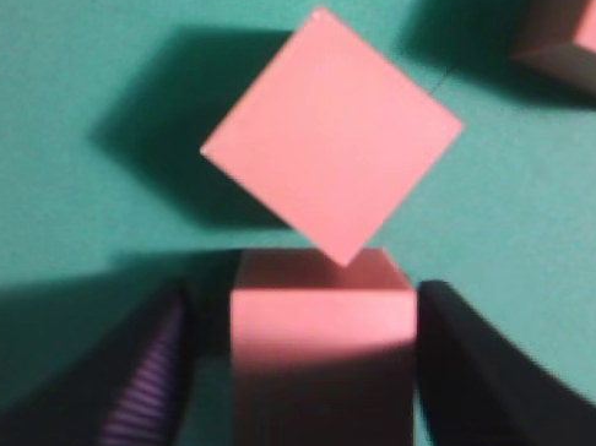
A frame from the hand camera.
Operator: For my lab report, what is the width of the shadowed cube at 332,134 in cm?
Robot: It measures about 3.1 centimeters.
